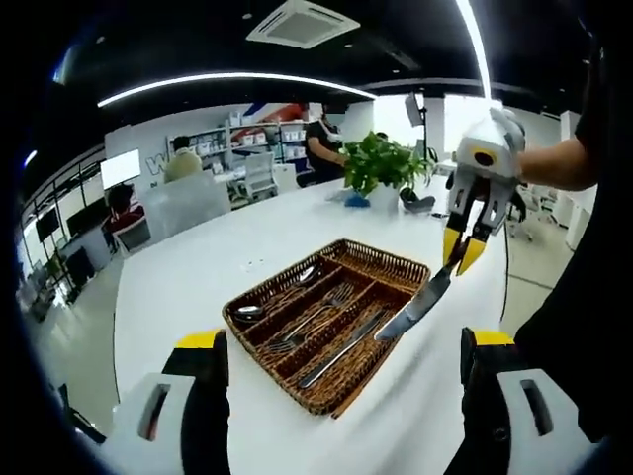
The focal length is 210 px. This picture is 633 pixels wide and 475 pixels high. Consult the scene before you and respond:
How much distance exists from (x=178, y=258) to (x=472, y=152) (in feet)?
2.737

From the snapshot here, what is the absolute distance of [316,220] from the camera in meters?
0.821

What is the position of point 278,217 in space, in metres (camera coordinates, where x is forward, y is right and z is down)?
(0.877, -0.252, -0.114)

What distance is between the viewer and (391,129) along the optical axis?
4847mm

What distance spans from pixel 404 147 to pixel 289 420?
2.782 feet

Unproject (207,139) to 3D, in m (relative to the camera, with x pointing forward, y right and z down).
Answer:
(3.530, -2.859, -2.308)

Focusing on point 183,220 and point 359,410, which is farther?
point 183,220

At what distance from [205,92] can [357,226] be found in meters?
4.767

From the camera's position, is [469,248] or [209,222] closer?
[469,248]

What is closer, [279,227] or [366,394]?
[366,394]

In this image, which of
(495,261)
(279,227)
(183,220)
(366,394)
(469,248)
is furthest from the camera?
(183,220)

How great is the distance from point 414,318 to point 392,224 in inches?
24.02

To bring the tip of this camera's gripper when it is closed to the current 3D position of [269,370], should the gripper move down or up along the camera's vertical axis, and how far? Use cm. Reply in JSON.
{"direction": "down", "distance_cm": 12.1}

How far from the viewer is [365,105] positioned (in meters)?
5.049

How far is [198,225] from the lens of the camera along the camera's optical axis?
2.871 ft

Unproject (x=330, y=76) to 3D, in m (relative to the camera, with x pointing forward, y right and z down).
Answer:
(3.771, -0.133, -3.945)

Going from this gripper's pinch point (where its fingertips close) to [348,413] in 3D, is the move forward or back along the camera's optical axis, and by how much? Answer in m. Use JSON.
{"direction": "forward", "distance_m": 0.088}

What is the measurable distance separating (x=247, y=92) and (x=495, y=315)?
17.584 ft

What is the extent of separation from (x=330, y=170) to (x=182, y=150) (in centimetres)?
150.2

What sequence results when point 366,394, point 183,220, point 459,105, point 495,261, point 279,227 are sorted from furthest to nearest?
point 459,105 → point 183,220 → point 279,227 → point 495,261 → point 366,394

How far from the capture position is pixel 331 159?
152.2cm

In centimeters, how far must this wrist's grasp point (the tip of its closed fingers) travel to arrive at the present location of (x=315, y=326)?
24.8

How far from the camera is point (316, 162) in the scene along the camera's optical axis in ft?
5.325

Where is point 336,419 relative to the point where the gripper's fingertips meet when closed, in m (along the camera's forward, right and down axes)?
(0.080, 0.003, 0.183)

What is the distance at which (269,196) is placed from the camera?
279.3cm

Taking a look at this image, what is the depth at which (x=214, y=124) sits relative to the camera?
3.533m

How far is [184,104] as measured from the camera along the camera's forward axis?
2769 millimetres
